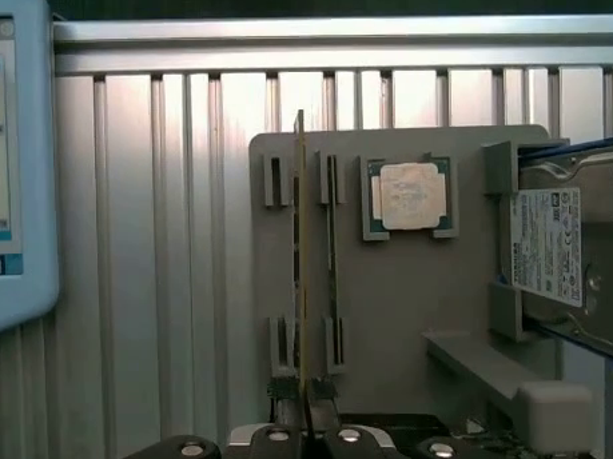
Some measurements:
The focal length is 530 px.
Question: Which is farther away in this picture, point (592, 220) or point (434, 110)?
Answer: Point (434, 110).

Question: Compute the depth of point (310, 307) in camera coordinates.
Answer: 36.2 centimetres.

Question: What's the z-distance of point (516, 426) from the camera?
Answer: 25.1 centimetres.

Question: What's the camera depth reading for point (116, 402)?
Answer: 35.8 centimetres.

Question: What's the depth to point (432, 106)?
Answer: 37.3 centimetres.

Question: From the camera, how far is point (182, 218)?
Answer: 35.9 centimetres.

